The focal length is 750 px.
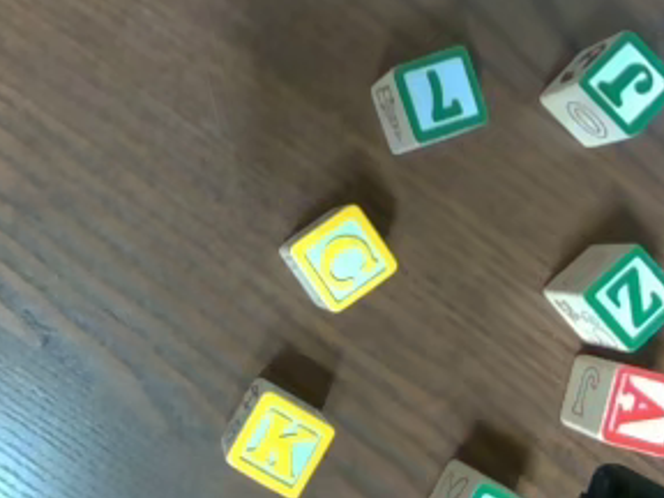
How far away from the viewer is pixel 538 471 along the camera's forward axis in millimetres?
324

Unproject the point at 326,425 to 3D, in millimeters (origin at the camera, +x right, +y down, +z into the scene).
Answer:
(-3, 64, 275)

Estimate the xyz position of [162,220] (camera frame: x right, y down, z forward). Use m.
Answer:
(-0.068, -0.012, 0.293)

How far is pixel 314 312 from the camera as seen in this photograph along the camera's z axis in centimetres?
30.6

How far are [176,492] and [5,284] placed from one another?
107 millimetres

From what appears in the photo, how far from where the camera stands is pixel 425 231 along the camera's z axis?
31.6 centimetres

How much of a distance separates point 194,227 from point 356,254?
66 mm

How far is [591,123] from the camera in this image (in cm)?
31.3

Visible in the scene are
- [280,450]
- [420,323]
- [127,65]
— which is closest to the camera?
[280,450]

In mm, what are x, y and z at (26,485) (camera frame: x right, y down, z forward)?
(-120, 93, 279)

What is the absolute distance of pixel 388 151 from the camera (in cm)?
31.4

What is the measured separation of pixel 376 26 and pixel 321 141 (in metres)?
0.05

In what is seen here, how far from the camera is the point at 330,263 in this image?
0.907ft

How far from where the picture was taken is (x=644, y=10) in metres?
0.34

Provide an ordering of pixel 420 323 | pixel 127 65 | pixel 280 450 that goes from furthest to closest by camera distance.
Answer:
pixel 420 323
pixel 127 65
pixel 280 450

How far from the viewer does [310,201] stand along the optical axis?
30.6 cm

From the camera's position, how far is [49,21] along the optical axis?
0.935 feet

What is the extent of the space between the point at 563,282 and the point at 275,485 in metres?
0.14

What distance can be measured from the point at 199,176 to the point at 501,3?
0.477ft

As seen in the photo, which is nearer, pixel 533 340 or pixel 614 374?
pixel 614 374

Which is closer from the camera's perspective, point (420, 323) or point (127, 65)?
point (127, 65)

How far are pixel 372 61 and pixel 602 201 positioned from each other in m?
0.11
